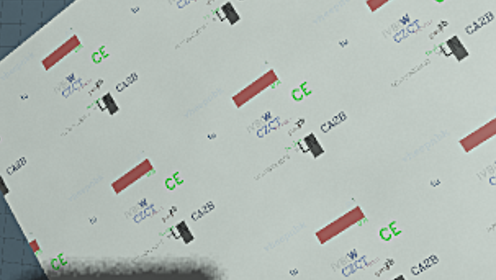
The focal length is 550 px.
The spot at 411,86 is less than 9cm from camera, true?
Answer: no
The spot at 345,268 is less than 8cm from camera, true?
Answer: no
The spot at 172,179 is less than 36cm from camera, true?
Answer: yes
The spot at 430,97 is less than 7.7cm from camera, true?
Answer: no
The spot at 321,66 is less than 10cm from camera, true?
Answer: no
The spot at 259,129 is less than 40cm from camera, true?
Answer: yes
